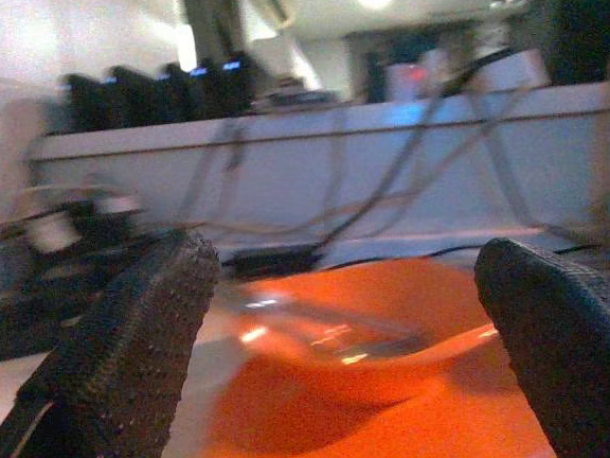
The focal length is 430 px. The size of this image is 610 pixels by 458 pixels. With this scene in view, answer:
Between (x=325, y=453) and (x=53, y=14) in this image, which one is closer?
(x=325, y=453)

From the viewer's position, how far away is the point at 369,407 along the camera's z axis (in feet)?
0.885

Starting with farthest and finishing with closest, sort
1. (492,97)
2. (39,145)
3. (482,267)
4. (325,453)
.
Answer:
(39,145) > (492,97) > (325,453) > (482,267)

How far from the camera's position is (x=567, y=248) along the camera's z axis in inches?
23.70

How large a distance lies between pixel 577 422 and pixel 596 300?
0.77 inches

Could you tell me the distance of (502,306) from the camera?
0.092 m

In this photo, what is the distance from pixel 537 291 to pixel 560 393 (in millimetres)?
18

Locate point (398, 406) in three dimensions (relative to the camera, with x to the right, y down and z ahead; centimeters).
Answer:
(5.9, 11.1, 26.9)

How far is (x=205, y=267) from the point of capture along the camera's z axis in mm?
96

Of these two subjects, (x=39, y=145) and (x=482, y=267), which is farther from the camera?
(x=39, y=145)

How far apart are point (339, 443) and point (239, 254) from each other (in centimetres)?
43.7

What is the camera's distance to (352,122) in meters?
0.624

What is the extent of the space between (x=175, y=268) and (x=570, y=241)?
66.8 centimetres

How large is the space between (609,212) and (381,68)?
385mm

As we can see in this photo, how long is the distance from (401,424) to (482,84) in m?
0.497

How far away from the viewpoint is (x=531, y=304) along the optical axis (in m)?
0.080

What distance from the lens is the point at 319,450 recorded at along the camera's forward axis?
239 mm

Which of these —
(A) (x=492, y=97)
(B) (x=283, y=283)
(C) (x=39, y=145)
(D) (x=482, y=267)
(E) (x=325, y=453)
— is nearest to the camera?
(D) (x=482, y=267)

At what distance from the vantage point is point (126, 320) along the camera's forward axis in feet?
0.220

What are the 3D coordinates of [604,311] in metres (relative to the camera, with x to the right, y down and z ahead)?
(0.046, 0.013, 0.065)

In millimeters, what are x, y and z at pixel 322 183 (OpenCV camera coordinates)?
(27, -69, 660)

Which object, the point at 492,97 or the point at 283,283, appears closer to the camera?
the point at 283,283

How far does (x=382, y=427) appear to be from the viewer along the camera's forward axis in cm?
25.2
